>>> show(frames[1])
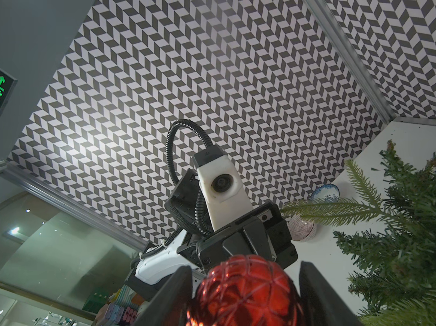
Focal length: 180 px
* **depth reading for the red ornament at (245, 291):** 74 millimeters.
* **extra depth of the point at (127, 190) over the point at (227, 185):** 541 millimeters.
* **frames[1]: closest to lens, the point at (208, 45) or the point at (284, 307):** The point at (284, 307).
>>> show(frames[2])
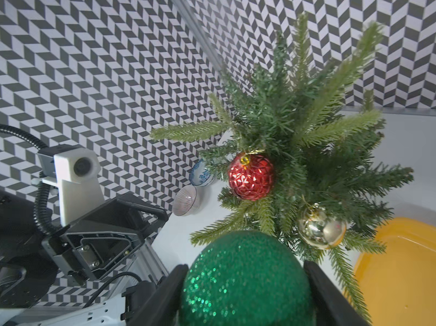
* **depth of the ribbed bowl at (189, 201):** 697 millimeters.
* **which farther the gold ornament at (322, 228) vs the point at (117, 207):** The point at (117, 207).
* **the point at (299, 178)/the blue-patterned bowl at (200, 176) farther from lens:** The blue-patterned bowl at (200, 176).
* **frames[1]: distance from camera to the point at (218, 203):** 177 millimeters.
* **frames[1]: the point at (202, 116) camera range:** 641 millimeters.
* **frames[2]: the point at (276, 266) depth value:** 67 millimeters.
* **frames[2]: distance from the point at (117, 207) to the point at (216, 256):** 230 millimeters.
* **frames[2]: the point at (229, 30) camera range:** 625 millimeters.
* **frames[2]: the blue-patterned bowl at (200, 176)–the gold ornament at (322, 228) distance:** 576 millimeters.
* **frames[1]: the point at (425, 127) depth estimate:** 533 millimeters.
